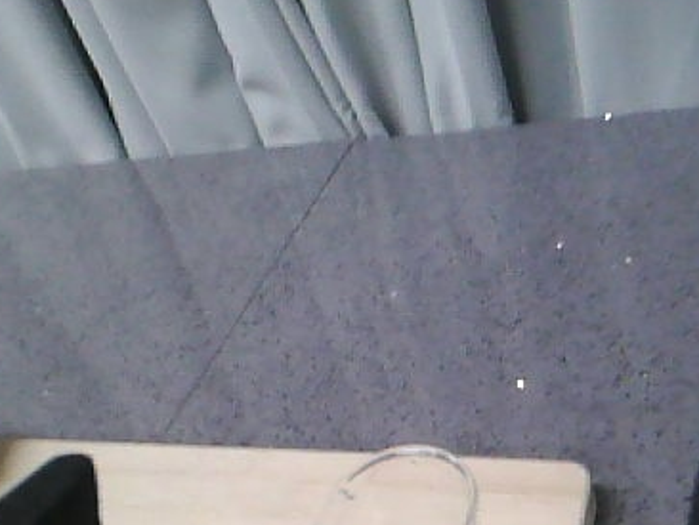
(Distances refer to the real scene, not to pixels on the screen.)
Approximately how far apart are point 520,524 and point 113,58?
1.699ft

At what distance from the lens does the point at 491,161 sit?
60.8 cm

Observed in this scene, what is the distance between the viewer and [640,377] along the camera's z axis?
1.337ft

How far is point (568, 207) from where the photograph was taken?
0.538 m

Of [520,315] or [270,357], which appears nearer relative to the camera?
[520,315]

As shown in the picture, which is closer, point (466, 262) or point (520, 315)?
point (520, 315)

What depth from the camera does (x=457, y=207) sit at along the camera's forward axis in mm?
573

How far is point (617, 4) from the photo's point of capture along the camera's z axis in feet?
1.865

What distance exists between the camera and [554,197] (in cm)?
55.0

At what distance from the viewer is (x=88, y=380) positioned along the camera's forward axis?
20.87 inches

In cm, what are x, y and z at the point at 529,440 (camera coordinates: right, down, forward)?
(7.7, 7.6, 39.7)

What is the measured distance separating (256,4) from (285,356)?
0.270m

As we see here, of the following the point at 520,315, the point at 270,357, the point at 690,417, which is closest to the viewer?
the point at 690,417

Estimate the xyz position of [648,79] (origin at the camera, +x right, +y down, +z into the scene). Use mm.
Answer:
(193, -118, 594)

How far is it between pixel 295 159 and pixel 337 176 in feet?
0.177

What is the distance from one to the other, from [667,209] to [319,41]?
27.0cm

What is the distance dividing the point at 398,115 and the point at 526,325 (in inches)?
10.42

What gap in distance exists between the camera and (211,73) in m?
0.713

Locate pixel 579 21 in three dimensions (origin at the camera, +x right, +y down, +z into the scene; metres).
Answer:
(0.145, -0.151, 0.581)

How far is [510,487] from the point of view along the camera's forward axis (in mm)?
354

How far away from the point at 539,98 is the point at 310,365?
274 millimetres

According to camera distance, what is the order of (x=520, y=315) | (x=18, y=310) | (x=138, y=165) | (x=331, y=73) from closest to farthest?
1. (x=520, y=315)
2. (x=18, y=310)
3. (x=331, y=73)
4. (x=138, y=165)
